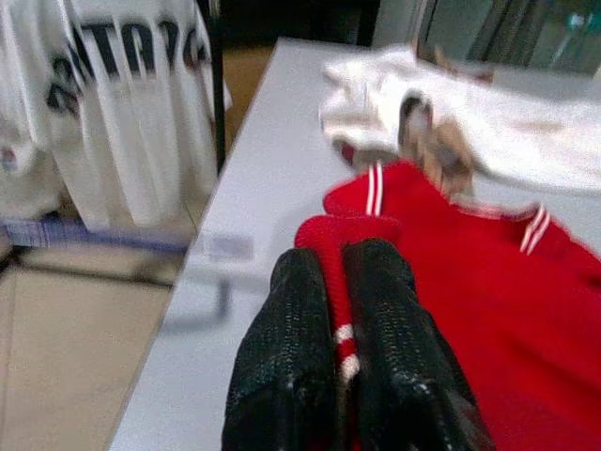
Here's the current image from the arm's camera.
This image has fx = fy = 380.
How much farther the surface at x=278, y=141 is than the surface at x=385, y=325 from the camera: 0.332 m.
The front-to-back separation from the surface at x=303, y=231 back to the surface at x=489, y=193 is 0.248 m.
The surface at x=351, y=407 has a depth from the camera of 0.063 m.
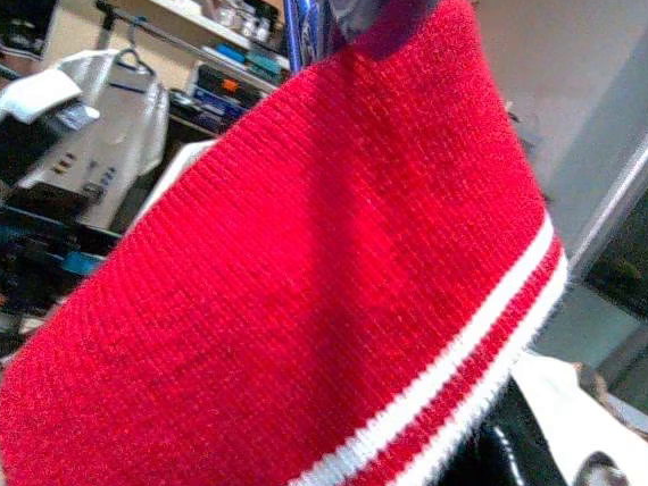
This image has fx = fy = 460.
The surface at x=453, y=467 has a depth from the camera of 0.062 m.
